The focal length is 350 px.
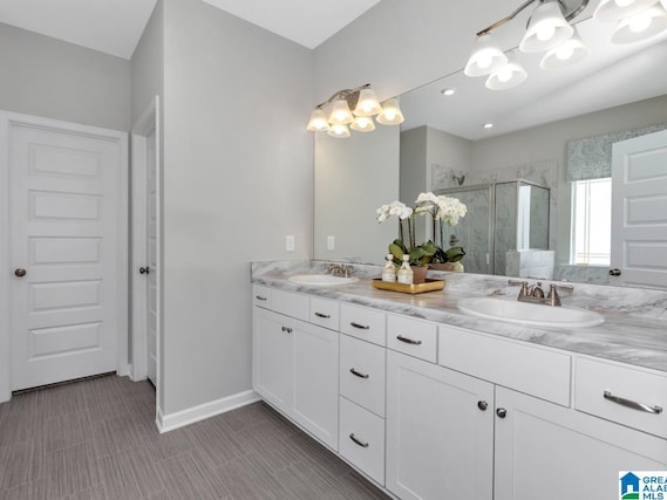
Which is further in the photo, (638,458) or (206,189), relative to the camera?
(206,189)

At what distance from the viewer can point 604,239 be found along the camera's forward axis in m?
1.45

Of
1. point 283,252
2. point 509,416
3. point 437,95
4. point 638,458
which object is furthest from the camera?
point 283,252

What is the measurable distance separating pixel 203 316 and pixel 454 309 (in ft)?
5.19

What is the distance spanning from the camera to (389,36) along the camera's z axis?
217 cm

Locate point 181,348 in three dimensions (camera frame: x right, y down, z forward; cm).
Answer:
(-95, 61, 211)

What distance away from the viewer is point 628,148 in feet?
4.55

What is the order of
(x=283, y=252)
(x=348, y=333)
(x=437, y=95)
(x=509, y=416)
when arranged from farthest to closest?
(x=283, y=252)
(x=437, y=95)
(x=348, y=333)
(x=509, y=416)

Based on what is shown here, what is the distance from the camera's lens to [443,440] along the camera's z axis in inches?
50.2

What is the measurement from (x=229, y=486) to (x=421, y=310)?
126 cm

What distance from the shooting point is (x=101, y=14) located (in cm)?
228

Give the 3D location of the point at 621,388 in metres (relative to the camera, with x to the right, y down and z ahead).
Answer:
(0.72, 0.35, 0.90)

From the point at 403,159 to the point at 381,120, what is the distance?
32cm

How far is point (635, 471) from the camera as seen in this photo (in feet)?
2.93

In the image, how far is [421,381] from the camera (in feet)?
4.42

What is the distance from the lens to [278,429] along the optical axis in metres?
2.13

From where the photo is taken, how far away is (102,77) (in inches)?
108

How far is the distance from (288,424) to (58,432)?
138cm

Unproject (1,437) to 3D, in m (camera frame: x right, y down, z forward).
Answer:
(-1.95, 1.10, 1.95)

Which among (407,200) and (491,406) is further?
(407,200)

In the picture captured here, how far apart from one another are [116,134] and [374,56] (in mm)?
2148

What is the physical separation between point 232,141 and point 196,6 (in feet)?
2.74
